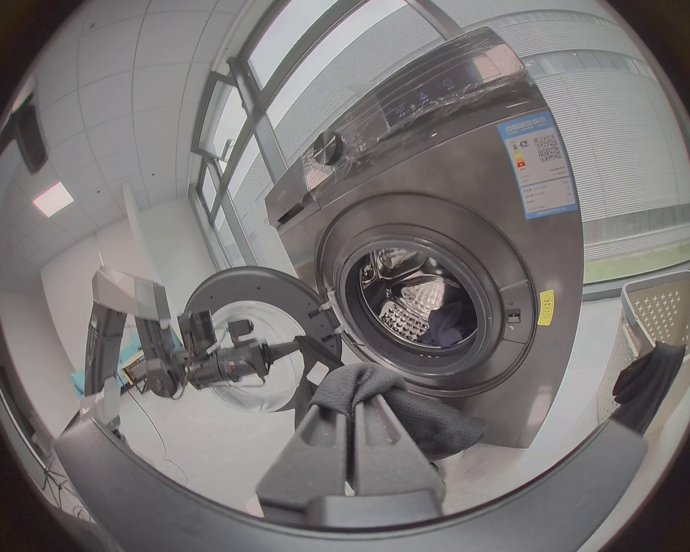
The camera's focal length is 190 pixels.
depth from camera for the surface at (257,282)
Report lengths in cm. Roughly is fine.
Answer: 41 centimeters
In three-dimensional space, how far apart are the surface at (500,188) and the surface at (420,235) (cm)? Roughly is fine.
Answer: 13 centimeters
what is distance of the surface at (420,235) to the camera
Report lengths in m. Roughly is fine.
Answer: 0.26 meters
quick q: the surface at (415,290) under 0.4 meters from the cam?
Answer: no
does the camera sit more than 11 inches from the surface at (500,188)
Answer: no
